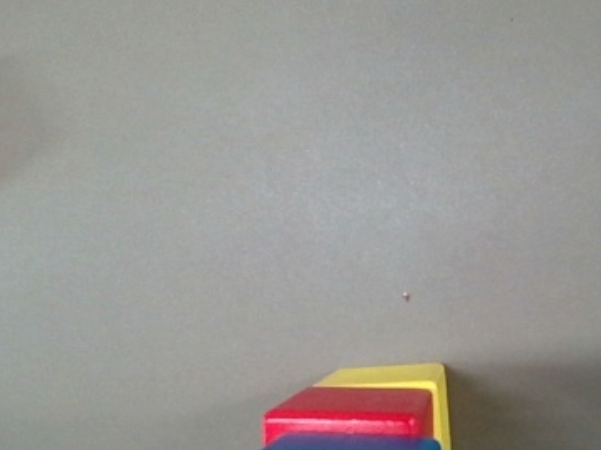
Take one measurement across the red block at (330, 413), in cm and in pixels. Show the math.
Physical size ~ 5.3 cm
Opposite edges: (265, 416), (432, 410)
Size in the image = sqrt((432 - 265)**2 + (416 - 410)**2) = 167 px
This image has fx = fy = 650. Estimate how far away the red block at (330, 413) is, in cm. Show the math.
Depth = focal length * physical size / size in the image = 650 * 5.3 / 167 = 20.6 cm
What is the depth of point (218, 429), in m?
0.306
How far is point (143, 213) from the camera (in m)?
0.308
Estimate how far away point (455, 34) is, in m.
0.280
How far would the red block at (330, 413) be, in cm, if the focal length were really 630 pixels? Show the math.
Depth = focal length * physical size / size in the image = 630 * 5.3 / 167 = 20.0 cm
